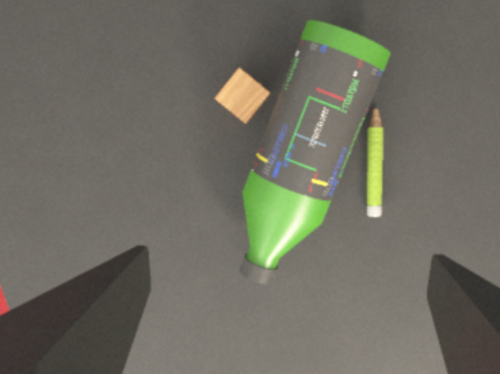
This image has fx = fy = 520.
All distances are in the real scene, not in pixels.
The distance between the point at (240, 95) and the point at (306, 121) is 67 mm.
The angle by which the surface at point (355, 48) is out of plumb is 81 degrees.
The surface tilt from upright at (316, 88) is 73 degrees.
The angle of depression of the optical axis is 79 degrees.
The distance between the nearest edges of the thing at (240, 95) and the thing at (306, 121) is 8 mm.
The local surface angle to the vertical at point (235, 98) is 90 degrees.
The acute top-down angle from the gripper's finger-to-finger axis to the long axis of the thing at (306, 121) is 71 degrees.
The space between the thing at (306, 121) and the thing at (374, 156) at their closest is 17 mm.
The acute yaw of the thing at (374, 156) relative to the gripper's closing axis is 88 degrees.
